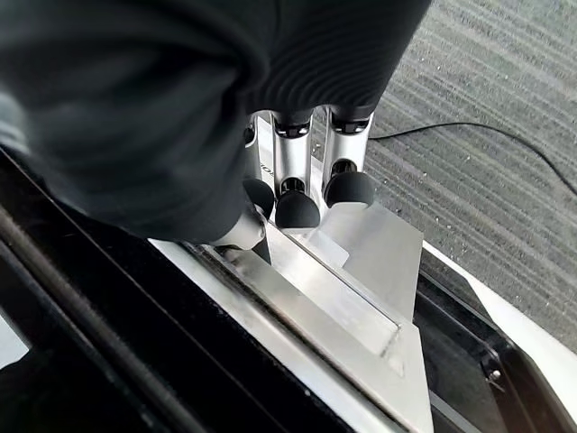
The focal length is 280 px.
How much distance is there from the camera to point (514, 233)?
1.877 ft

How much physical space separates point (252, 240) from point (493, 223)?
65.8 cm

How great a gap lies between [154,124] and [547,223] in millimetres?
736

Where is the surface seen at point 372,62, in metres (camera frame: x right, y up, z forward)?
(0.024, 0.041, 0.070)

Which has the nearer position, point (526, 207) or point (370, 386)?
point (370, 386)

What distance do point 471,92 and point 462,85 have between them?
2.4 cm

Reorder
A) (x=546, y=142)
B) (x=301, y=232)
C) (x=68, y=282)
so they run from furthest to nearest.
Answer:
(x=546, y=142) → (x=301, y=232) → (x=68, y=282)

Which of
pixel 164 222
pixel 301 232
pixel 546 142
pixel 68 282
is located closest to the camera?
pixel 164 222

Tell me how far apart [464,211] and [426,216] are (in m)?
0.070

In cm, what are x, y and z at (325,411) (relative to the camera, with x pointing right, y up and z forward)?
(1.4, -4.9, 7.8)

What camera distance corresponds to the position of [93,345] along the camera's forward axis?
8.7cm

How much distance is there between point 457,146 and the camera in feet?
1.926

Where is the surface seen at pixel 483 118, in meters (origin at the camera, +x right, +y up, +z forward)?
(0.411, 0.220, 0.563)

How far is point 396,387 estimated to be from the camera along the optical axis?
0.086m

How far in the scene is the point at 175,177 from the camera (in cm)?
6.0

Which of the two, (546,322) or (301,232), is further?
(546,322)

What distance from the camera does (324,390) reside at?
0.081 m

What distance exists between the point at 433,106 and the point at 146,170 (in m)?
0.688

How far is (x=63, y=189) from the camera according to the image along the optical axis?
6.0cm

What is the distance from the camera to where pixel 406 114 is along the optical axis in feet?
2.023

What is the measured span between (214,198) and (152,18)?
0.126ft

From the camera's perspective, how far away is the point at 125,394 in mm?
76
